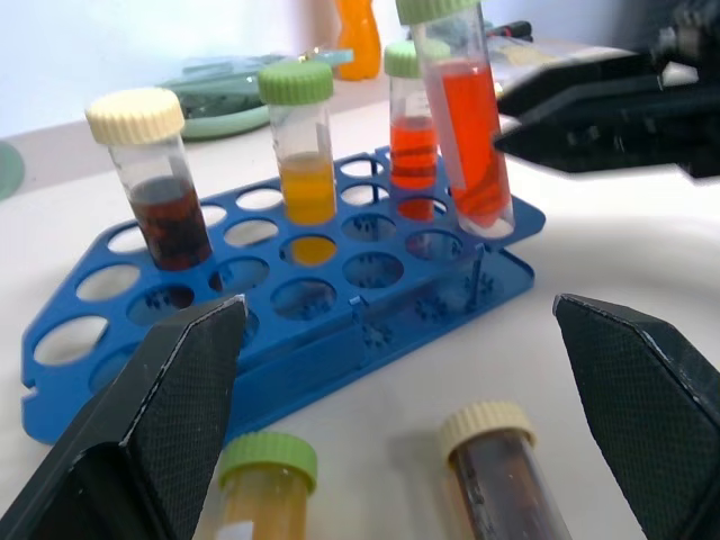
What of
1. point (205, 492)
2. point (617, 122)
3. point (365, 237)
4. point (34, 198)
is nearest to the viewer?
point (205, 492)

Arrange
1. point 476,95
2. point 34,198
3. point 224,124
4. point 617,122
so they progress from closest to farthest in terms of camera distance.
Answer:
point 617,122
point 476,95
point 34,198
point 224,124

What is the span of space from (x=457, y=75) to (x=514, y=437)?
13.8 cm

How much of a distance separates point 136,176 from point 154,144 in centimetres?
1.6

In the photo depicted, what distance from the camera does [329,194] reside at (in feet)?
0.77

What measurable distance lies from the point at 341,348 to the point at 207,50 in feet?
1.75

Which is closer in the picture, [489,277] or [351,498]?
[351,498]

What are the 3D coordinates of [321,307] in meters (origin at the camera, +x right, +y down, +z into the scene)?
(-0.016, 0.016, 0.193)

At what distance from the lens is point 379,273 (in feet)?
0.69

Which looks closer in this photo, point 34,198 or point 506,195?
point 506,195

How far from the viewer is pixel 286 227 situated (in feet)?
0.77

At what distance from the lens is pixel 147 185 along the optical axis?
184 millimetres

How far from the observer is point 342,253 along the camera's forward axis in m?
0.21

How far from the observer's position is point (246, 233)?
0.25 metres

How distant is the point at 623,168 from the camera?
0.526 ft

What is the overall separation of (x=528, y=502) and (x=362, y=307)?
9.2 centimetres

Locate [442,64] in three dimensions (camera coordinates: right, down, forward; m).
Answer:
(0.034, -0.082, 0.176)

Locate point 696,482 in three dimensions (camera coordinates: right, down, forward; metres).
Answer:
(0.046, 0.029, 0.060)

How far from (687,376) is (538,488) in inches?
3.81

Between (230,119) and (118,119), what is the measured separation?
1.043 feet

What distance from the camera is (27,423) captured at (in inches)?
5.80

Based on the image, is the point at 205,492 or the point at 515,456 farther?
the point at 515,456

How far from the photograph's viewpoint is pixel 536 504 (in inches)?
5.46
